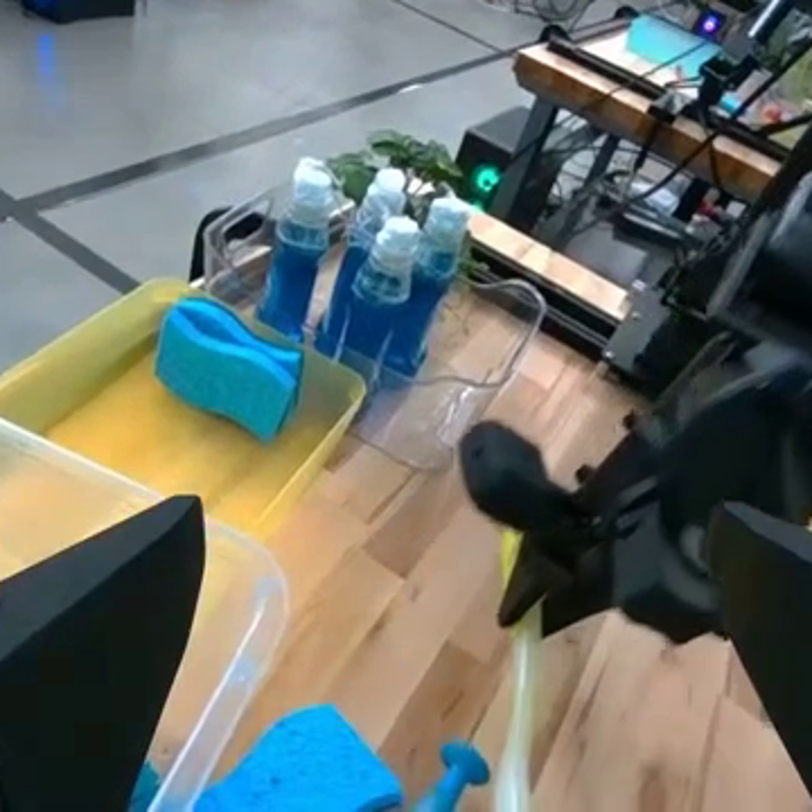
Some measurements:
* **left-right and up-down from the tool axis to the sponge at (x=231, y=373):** 137 millimetres left and 100 millimetres down
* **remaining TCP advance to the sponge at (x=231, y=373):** 410 millimetres
